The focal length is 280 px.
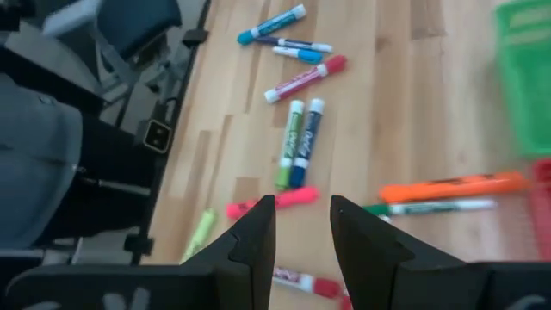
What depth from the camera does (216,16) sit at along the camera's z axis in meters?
0.535

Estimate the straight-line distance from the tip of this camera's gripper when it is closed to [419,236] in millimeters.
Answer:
224

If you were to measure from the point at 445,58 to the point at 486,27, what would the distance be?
56 millimetres

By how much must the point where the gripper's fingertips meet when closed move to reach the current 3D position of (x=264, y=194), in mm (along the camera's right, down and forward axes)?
(-27, 31, 256)

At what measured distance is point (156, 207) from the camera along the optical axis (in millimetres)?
436

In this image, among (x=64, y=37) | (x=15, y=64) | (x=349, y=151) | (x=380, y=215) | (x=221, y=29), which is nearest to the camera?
(x=380, y=215)

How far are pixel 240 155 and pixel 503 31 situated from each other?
322mm

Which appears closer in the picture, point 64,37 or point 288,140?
point 288,140

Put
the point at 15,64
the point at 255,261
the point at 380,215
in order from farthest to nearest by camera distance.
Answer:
the point at 15,64 > the point at 380,215 > the point at 255,261

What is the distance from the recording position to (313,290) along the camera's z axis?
0.946 ft

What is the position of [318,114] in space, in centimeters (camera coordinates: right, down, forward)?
(5.2, -5.3, 35.6)

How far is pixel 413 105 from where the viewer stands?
1.063 feet

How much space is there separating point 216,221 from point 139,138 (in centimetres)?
17.6

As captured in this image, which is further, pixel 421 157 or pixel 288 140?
pixel 288 140

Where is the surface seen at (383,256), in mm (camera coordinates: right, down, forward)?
(24, 22, 63)

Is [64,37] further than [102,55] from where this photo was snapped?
No

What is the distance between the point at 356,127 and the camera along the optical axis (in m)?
0.344

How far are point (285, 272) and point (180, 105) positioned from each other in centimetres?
33.8

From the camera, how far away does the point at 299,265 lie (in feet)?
1.039

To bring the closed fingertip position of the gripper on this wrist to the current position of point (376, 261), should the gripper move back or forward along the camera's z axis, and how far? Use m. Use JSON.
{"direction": "back", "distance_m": 0.043}

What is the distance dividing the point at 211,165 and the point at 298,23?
262mm

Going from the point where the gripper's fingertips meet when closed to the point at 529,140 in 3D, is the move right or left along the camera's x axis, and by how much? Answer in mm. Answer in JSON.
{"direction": "right", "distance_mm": 190}

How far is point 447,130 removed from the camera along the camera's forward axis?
0.984 ft

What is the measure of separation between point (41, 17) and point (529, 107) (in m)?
1.495

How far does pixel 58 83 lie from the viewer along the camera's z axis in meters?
1.699

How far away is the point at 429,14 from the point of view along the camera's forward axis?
35.4 cm

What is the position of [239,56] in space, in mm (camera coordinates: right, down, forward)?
(-63, -170, 471)
